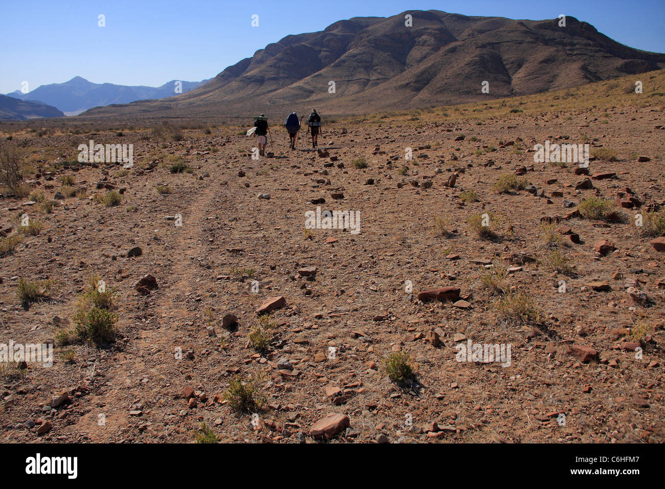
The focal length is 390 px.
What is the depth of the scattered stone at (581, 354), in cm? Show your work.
Endpoints: (568, 346), (598, 358)
Real span: about 31.6 cm
Span in pixels = sqrt((598 - 568)^2 + (358 - 346)^2) = 32 px
Distance = focal length * real span / span in pixels = 390 * 31.6 / 32 = 385.1 cm
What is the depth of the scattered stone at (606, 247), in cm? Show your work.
Endpoints: (595, 250), (613, 243)
Real span: about 29.1 cm
Span in pixels = sqrt((613 - 595)^2 + (250 - 243)^2) = 19 px
Distance = focal length * real span / span in pixels = 390 * 29.1 / 19 = 597.3 cm
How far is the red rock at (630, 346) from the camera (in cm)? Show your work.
Endpoints: (619, 344), (640, 346)
Real span: about 20.5 cm
Span in pixels = sqrt((640 - 619)^2 + (346 - 344)^2) = 21 px
Distance = focal length * real span / span in pixels = 390 * 20.5 / 21 = 380.7 cm
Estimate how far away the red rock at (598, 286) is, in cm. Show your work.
Endpoints: (586, 285), (610, 285)
Real span: about 30.3 cm
Span in pixels = 610 - 586 = 24 px
Distance = focal length * real span / span in pixels = 390 * 30.3 / 24 = 492.4 cm
